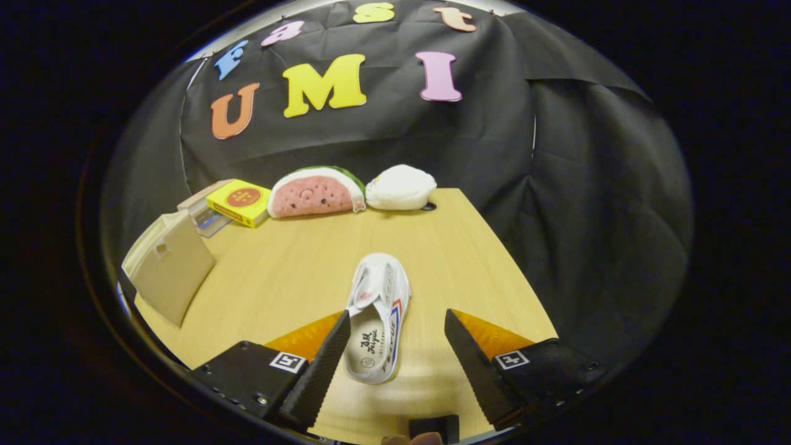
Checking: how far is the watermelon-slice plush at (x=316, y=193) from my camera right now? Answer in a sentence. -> From where the picture was taken, the watermelon-slice plush at (x=316, y=193) is about 49.3 cm away.
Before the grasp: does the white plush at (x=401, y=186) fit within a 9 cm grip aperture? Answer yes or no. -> no
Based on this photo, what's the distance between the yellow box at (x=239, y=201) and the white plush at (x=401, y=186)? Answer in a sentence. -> In the real scene, the yellow box at (x=239, y=201) and the white plush at (x=401, y=186) are separated by 53.5 cm, point to point.
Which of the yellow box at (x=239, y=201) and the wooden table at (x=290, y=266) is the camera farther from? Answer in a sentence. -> Of the yellow box at (x=239, y=201) and the wooden table at (x=290, y=266), the one farther from the camera is the yellow box.
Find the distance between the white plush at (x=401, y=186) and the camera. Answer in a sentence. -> From the lens, the white plush at (x=401, y=186) is about 49.1 cm away.
